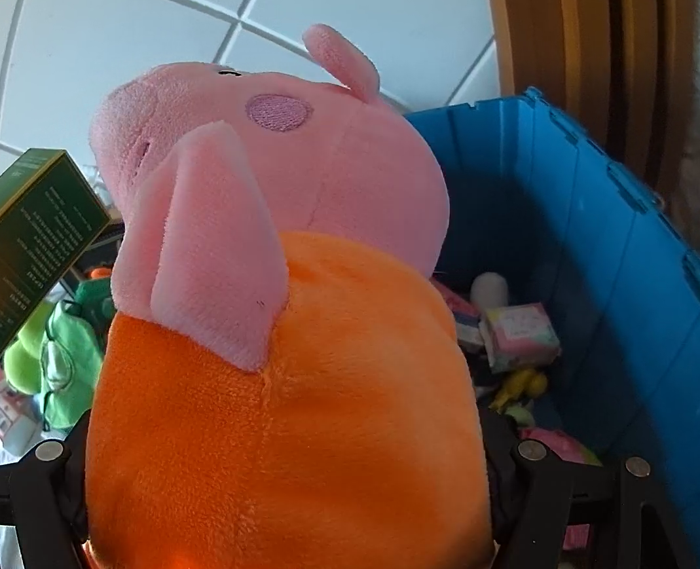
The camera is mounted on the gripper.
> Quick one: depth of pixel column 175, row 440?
about 6.0 centimetres
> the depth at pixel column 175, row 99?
about 9.2 centimetres
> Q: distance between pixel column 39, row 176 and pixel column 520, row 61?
about 69.3 centimetres
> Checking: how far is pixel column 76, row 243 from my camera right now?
about 17.4 centimetres
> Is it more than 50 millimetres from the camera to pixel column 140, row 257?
yes
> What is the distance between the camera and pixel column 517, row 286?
about 56.4 centimetres
